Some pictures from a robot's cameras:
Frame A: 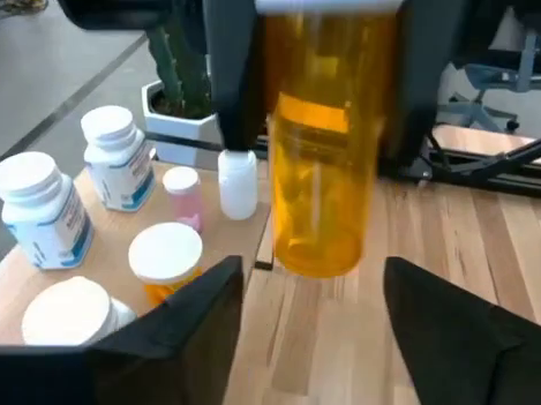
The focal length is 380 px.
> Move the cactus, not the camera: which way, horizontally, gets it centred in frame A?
right
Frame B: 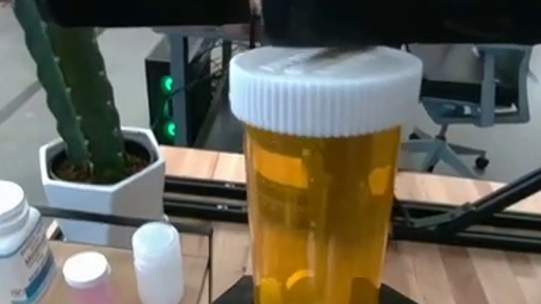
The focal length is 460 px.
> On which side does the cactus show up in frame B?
left
